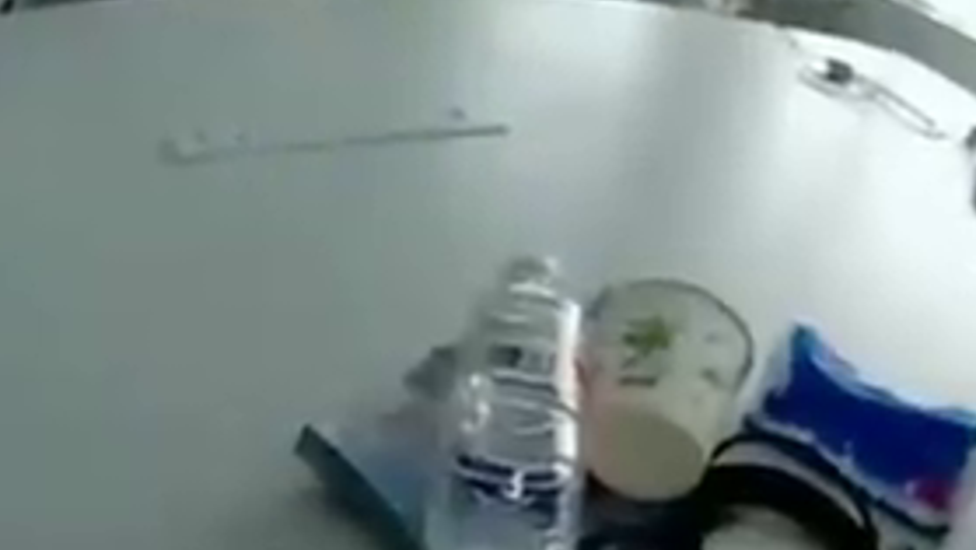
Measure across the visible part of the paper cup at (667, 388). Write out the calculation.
Real size ≈ 9.6 cm
Edge pixels: (663, 500), (672, 283)
Apparent size = √((672 − 663)² + (500 − 283)²) = 217 px
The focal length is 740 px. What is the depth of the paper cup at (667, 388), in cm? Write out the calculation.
Distance from the camera = focal length × real size ÷ apparent size = 740 × 9.6 ÷ 217 = 32.7 cm
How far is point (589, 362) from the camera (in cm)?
31.3
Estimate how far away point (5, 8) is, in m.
1.765
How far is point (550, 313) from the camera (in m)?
0.312
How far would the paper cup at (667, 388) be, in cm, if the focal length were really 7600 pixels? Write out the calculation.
Distance from the camera = focal length × real size ÷ apparent size = 7600 × 9.6 ÷ 217 = 336.2 cm
